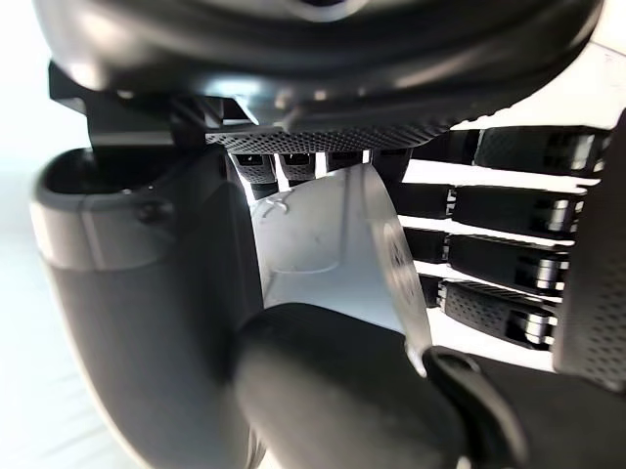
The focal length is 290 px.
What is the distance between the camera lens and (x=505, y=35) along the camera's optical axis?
1.69 inches

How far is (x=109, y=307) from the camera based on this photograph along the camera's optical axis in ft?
0.156

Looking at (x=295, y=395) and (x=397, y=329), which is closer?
(x=295, y=395)

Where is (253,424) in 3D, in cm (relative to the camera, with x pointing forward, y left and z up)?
(5.9, 1.3, -3.7)

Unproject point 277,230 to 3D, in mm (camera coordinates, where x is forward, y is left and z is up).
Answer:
(90, 13, 2)

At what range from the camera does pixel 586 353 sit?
92 mm

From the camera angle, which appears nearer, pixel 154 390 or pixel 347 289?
pixel 154 390

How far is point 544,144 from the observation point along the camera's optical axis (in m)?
0.117

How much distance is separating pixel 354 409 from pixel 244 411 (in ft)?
0.082

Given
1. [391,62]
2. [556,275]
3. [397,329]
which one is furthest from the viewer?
[556,275]

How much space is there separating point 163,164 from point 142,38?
1.7 centimetres

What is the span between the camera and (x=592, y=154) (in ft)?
0.345

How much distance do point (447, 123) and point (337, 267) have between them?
0.145 ft

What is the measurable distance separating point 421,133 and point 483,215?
75mm

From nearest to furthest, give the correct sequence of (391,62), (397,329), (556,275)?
(391,62)
(397,329)
(556,275)

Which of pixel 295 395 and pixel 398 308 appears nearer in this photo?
pixel 295 395

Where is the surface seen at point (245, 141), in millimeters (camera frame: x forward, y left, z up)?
(82, 20, 27)

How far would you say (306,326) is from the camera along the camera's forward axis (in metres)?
0.060

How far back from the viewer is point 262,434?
58 mm

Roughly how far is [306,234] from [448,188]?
0.287 ft

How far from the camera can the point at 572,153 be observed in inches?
4.32

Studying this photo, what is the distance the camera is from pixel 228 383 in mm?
60
